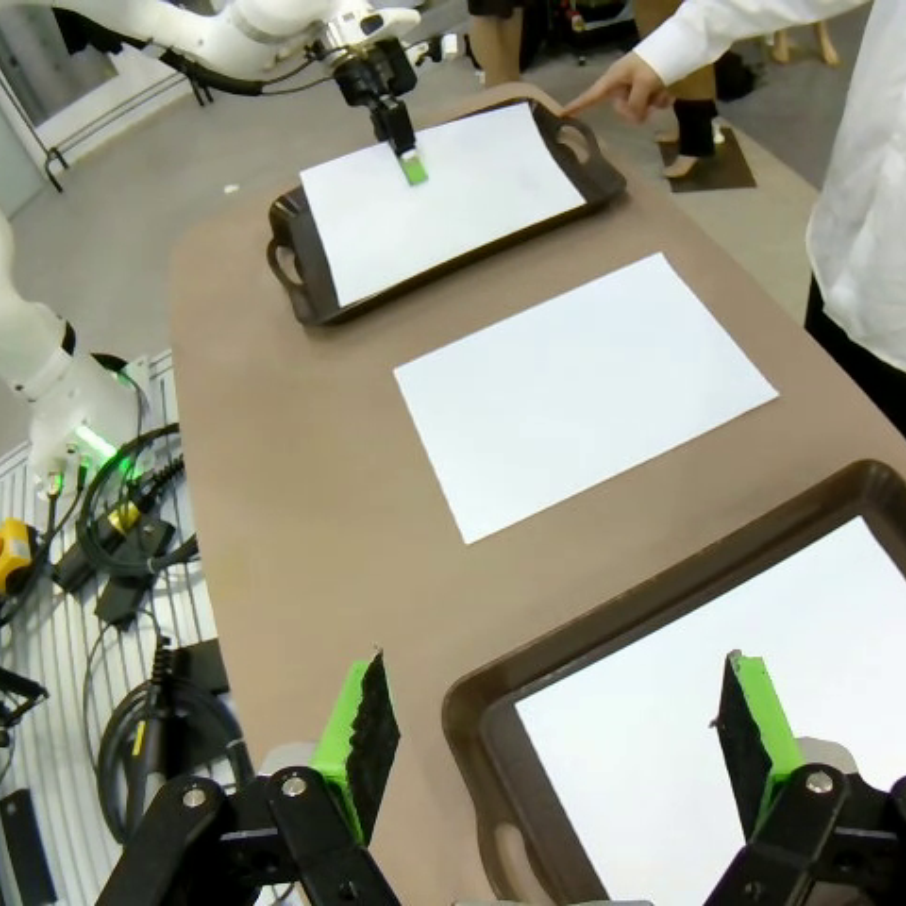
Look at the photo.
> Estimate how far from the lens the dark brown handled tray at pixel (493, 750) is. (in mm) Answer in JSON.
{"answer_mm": 451}
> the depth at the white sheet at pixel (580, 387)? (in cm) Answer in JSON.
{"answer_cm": 60.3}
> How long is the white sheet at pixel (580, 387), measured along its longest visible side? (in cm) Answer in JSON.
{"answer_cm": 29.4}
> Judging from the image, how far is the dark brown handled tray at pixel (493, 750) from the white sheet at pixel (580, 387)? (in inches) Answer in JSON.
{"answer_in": 12.5}
